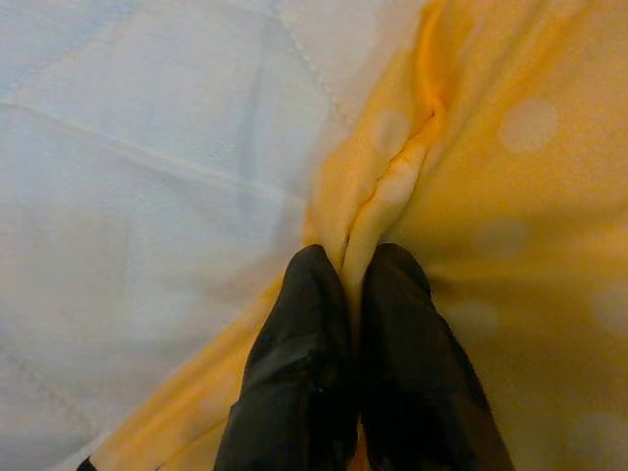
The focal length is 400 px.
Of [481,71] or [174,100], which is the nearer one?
[481,71]

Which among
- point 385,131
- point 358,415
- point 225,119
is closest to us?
point 358,415

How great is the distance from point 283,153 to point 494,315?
0.065 m

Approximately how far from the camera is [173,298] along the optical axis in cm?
10.5

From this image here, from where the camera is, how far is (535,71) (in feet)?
0.271

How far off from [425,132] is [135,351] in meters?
0.089

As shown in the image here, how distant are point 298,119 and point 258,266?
41mm

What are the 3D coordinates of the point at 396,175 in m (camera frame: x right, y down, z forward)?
(0.017, -0.012, 0.082)

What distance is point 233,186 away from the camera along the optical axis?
107 mm

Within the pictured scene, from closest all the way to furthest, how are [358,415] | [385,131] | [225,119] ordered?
[358,415], [385,131], [225,119]

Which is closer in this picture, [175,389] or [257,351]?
[257,351]

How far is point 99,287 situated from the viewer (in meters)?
0.105

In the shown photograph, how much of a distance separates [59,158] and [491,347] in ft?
0.392

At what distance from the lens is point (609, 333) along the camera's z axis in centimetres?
7.3

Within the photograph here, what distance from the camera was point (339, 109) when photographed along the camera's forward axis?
0.360 feet

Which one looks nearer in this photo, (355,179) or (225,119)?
(355,179)

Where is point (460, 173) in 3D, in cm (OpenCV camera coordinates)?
(3.2, -1.3, 8.5)

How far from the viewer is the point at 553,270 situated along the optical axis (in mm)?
80

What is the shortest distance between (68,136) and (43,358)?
5.9 cm

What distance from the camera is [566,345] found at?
0.077 metres

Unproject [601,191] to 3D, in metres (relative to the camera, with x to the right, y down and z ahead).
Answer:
(0.056, -0.008, 0.077)

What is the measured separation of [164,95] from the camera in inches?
4.35
